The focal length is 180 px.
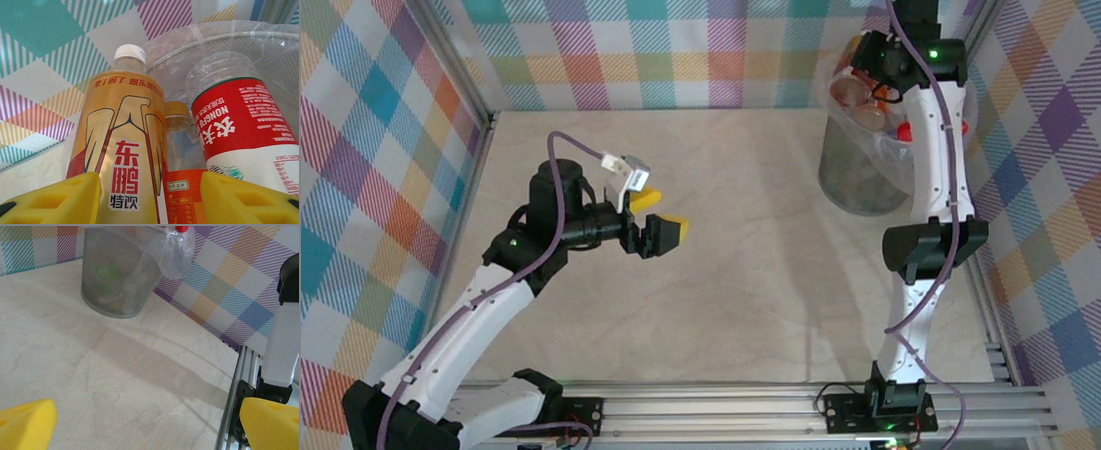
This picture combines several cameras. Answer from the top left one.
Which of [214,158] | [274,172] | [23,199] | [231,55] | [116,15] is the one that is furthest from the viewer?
[116,15]

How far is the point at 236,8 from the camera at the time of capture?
0.346 metres

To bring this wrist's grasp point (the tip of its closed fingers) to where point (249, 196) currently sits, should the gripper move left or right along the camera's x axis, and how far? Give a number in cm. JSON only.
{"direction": "right", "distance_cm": 3.8}

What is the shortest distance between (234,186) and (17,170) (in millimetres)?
637

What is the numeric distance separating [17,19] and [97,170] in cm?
24.8

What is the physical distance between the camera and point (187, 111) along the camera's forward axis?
6.84 inches

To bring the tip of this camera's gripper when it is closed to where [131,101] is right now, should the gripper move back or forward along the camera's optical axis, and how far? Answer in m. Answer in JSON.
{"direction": "forward", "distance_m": 0.028}

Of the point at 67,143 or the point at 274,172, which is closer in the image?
the point at 274,172

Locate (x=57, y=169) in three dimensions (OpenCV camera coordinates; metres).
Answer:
(-0.247, 0.156, 0.500)

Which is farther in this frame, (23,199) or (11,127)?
(11,127)

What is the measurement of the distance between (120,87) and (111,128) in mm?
31

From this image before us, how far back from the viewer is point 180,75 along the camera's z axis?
0.698 feet

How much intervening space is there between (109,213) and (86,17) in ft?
0.868

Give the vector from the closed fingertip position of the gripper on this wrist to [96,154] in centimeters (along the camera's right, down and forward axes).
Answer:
(-3.0, -1.2, 1.0)

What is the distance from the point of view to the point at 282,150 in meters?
0.106

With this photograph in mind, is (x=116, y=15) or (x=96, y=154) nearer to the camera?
(x=96, y=154)

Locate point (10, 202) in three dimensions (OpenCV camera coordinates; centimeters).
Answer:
(-4.7, 3.1, 6.3)

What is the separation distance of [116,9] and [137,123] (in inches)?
8.85

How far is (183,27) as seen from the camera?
18.6 centimetres

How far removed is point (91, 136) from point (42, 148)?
0.525 metres

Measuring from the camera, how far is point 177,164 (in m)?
0.144

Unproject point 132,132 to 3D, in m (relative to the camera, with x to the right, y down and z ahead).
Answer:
(-0.009, 0.012, 0.110)

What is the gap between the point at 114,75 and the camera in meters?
0.130

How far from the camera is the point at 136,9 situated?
0.916 feet

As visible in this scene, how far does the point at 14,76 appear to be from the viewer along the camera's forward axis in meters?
0.305

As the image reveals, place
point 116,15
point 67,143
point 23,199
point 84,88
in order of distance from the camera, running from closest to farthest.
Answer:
1. point 23,199
2. point 116,15
3. point 84,88
4. point 67,143

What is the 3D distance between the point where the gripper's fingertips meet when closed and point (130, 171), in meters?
0.013
